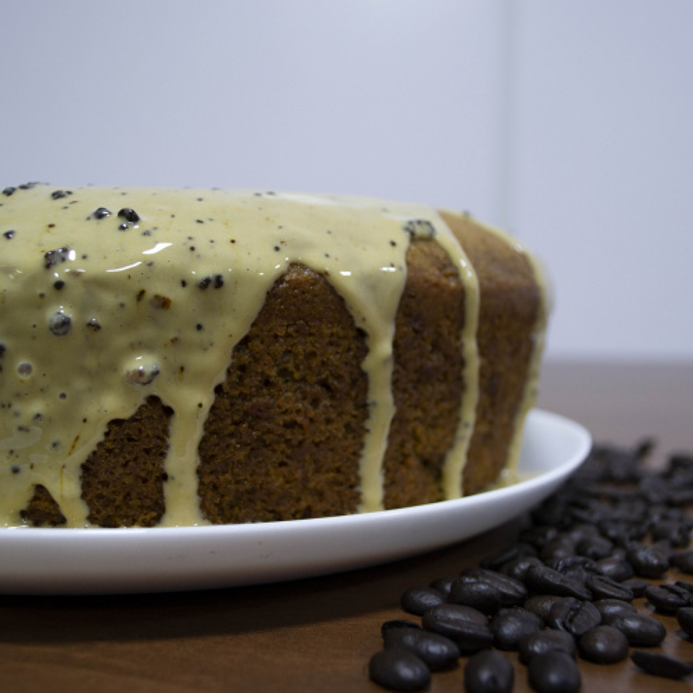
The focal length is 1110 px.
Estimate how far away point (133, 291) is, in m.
0.185
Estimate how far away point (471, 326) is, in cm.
22.4
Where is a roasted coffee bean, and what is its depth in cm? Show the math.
Pixel: (459, 625)
Edges: (426, 611), (492, 639)
Size in pixels = sqrt((492 - 426)^2 + (639 - 611)^2) = 72 px
True size: about 1.1 cm
Distance = focal length * true size / size in pixels = 1110 * 1.1 / 72 = 17.0 cm
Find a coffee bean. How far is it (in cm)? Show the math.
Pixel: (424, 646)
Edges: (386, 634), (459, 657)
Size in pixels = sqrt((459 - 386)^2 + (657 - 634)^2) = 77 px
True size: about 1.1 cm
Distance = focal length * true size / size in pixels = 1110 * 1.1 / 77 = 15.9 cm
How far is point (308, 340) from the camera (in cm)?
20.2
